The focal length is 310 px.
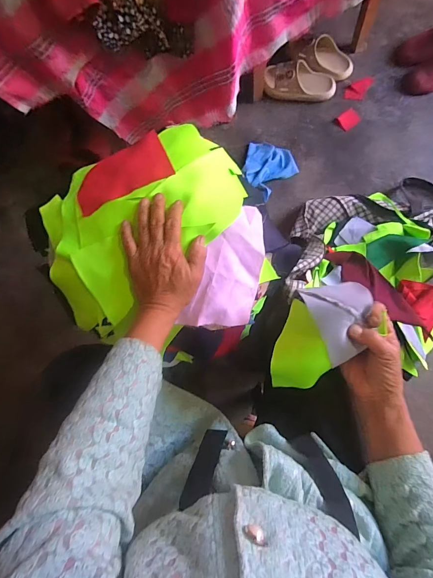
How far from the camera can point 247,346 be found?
774 millimetres

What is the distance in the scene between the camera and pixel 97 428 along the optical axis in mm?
294

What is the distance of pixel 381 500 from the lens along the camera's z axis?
362 millimetres

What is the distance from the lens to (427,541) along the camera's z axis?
32.1cm

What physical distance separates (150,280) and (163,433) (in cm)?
23.6

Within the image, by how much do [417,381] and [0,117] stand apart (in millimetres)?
1396

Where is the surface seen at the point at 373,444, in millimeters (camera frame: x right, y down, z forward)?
(193, 191, 383)

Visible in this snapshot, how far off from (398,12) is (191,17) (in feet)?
2.64

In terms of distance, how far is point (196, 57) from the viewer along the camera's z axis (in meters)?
0.68

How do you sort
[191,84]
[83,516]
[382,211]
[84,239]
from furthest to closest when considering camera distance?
1. [382,211]
2. [191,84]
3. [84,239]
4. [83,516]

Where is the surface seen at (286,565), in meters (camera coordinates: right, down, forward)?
(0.051, 0.202, 0.225)

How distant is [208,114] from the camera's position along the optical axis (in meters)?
0.79

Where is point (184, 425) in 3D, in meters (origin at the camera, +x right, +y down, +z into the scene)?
(-0.050, 0.213, 0.485)

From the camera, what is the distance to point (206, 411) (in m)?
0.50

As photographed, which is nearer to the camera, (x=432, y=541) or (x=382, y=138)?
(x=432, y=541)

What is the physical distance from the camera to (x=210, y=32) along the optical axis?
63.9 centimetres

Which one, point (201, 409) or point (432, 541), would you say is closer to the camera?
point (432, 541)

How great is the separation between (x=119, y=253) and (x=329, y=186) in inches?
27.86

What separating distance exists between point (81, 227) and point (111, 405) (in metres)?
0.26

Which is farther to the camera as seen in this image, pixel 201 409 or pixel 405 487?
pixel 201 409

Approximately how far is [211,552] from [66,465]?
13.6 centimetres

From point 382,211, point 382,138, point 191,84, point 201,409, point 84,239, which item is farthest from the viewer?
point 382,138

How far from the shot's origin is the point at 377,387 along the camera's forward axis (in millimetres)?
380
